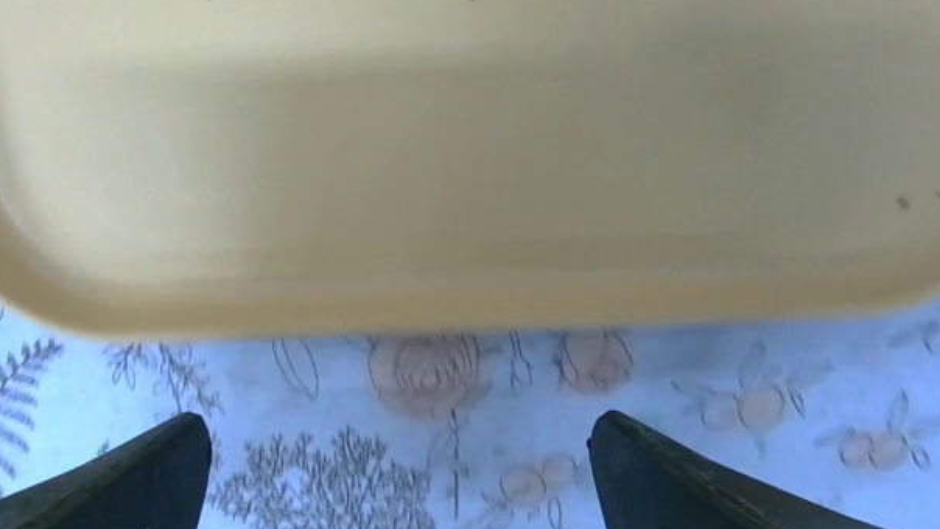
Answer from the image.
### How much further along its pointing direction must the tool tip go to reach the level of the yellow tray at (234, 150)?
About 0.04 metres.

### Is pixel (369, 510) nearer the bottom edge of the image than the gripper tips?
Yes.

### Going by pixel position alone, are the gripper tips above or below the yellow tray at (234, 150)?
In the picture, the gripper tips are below the yellow tray at (234, 150).

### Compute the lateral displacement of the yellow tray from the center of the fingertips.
Close to 0.03 metres to the left.

